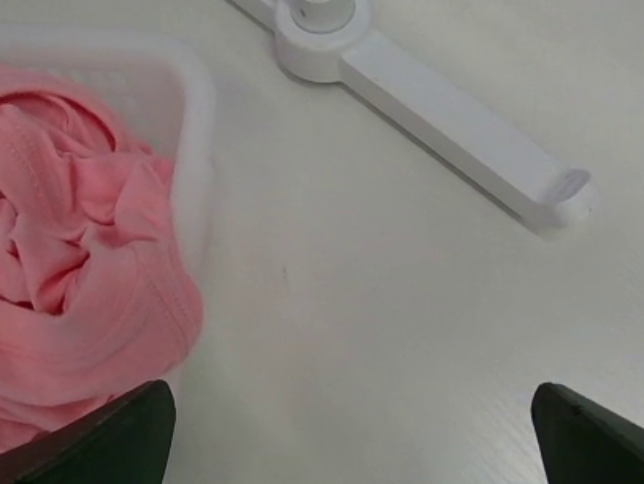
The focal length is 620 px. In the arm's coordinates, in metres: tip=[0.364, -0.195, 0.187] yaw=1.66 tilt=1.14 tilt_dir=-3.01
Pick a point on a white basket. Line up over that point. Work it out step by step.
White basket: pixel (146, 73)
Where the gripper would land: (392, 451)
Gap right in the picture ≈ -0.103 m
Gap up in the picture ≈ 0.155 m
Picture right, in the arm's axes = (cos(yaw), sin(yaw)) = (cos(1.66), sin(1.66)) = (-0.089, 0.996)
Picture up, in the arm's axes = (-sin(yaw), cos(yaw)) = (-0.996, -0.089)
Move = gap right * picture right + gap up * picture up = -0.103 * (-0.089, 0.996) + 0.155 * (-0.996, -0.089) = (-0.145, -0.116) m
Goal = tip + move = (0.364, -0.195) + (-0.145, -0.116) = (0.219, -0.311) m
Length of the move = sqrt((-0.145)^2 + (-0.116)^2) = 0.186 m
Lined up before the move (within 0.02 m)? 0.186 >= 0.02, so no
